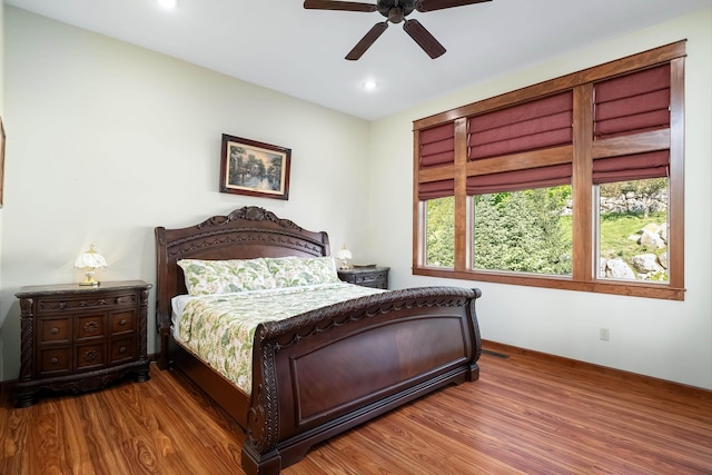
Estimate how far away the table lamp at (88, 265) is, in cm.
293.2
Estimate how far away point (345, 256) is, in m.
4.879
